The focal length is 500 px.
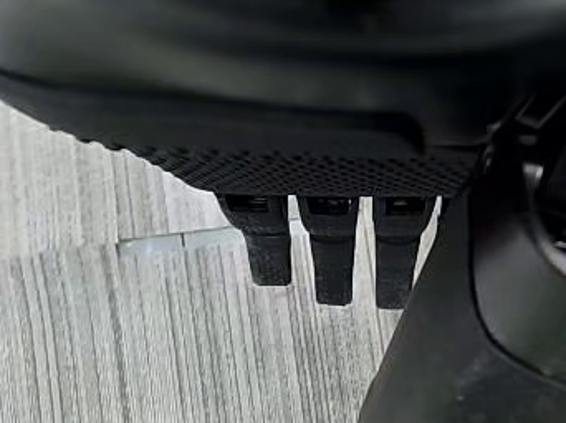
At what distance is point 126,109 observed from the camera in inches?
2.68

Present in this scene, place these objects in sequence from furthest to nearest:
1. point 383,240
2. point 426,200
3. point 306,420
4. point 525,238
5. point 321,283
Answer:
point 306,420
point 321,283
point 383,240
point 426,200
point 525,238

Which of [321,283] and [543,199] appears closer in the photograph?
[543,199]

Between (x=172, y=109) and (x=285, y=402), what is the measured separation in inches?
23.59

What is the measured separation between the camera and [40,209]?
723mm

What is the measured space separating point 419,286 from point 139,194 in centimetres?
65.3

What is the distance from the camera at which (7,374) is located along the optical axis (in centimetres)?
67.9

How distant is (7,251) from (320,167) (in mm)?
728

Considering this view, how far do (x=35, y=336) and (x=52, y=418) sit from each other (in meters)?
0.10

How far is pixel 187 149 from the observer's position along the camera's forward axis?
0.255ft

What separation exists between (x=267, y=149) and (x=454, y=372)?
1.74 inches

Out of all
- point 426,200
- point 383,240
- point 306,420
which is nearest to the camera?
point 426,200

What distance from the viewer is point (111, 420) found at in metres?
0.64

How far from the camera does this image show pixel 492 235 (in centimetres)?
6.7

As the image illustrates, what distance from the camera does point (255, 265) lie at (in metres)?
0.16

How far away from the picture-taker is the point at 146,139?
7.5 centimetres

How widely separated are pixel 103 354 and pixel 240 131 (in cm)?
65.9

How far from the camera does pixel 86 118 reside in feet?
0.23

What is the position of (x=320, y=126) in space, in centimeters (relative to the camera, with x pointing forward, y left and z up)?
(6.6, -0.5, 1.1)

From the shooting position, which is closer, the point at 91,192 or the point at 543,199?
the point at 543,199

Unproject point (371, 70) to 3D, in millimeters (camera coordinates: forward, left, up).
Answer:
(58, -10, 16)

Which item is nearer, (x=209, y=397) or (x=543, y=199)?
(x=543, y=199)

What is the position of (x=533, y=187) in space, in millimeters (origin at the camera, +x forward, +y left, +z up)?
(63, -33, 4)
